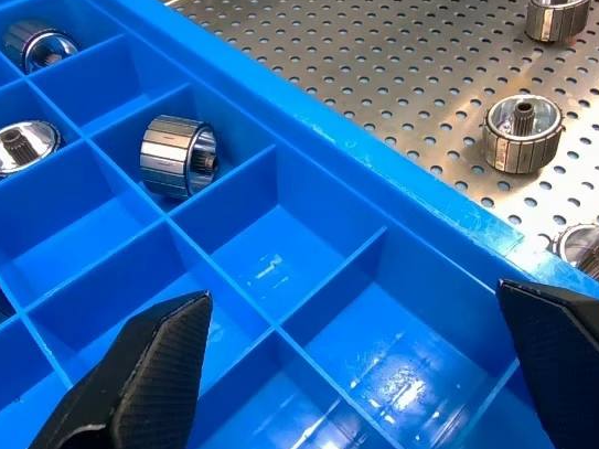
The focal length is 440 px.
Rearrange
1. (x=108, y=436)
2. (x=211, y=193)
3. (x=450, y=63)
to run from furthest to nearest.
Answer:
(x=450, y=63), (x=211, y=193), (x=108, y=436)

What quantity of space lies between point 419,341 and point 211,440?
0.084 meters

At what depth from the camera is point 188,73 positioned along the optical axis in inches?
7.65

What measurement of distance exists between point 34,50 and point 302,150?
0.540ft

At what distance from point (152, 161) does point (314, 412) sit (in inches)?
4.76

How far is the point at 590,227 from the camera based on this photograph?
202mm

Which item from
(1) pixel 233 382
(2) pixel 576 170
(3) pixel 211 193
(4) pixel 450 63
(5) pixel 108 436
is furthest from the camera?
(4) pixel 450 63

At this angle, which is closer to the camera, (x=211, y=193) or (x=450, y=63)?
(x=211, y=193)

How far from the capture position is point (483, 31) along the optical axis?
0.337 metres

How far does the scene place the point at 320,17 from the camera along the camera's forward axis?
0.359 metres

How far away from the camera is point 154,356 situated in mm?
71

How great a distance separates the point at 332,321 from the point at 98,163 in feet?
0.401

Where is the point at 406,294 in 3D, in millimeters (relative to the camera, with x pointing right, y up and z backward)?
(41, -27, -164)

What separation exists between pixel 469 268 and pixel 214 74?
0.125m

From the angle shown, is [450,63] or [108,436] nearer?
[108,436]

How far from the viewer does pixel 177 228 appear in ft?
0.521

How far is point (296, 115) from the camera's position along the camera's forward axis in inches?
6.14

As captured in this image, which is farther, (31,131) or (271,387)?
(31,131)

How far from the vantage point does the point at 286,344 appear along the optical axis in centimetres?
13.5

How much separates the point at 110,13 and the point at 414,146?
17.8 centimetres

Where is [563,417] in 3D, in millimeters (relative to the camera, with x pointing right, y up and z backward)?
(47, -35, -75)

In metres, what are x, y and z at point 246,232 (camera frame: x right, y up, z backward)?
(-0.024, -0.004, -0.197)

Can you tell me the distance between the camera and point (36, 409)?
0.513 feet
